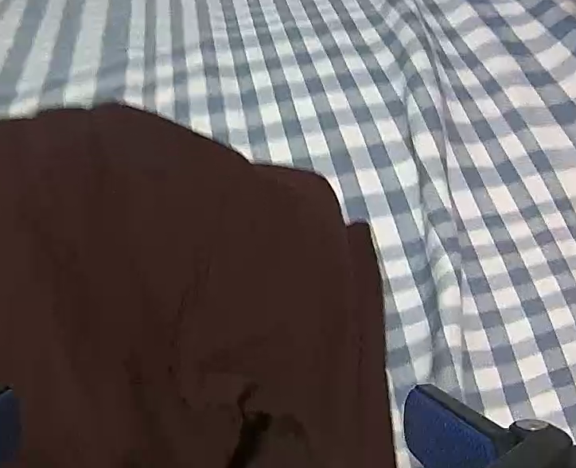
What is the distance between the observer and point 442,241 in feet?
1.196

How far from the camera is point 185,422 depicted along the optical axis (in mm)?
291

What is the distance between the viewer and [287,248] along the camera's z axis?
36.8 centimetres

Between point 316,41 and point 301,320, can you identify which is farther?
point 316,41

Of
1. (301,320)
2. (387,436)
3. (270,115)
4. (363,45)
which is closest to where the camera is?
(387,436)

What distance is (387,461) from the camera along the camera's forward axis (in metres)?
0.255

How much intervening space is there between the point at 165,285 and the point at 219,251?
0.130 feet

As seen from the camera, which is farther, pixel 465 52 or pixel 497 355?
pixel 465 52

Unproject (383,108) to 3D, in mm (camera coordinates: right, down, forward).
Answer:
(81, -105, 493)

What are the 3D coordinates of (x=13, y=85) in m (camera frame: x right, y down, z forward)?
(-0.288, -0.160, 0.571)

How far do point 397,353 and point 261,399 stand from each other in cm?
9.0

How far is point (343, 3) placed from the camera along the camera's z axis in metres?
0.627

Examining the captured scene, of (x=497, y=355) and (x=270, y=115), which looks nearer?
(x=497, y=355)

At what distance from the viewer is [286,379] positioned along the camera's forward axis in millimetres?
302

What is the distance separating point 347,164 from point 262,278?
13.7 centimetres

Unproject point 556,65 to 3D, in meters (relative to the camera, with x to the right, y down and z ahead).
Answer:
(0.259, -0.159, 0.512)

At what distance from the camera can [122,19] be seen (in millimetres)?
644

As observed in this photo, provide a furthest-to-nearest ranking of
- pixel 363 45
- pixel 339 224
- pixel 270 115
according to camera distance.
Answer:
pixel 363 45 → pixel 270 115 → pixel 339 224

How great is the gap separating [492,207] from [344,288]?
14.3cm

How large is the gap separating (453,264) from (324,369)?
0.109 meters

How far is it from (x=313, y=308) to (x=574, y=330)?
0.165 m

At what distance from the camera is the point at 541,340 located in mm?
336

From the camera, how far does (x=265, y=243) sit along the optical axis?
0.372 metres
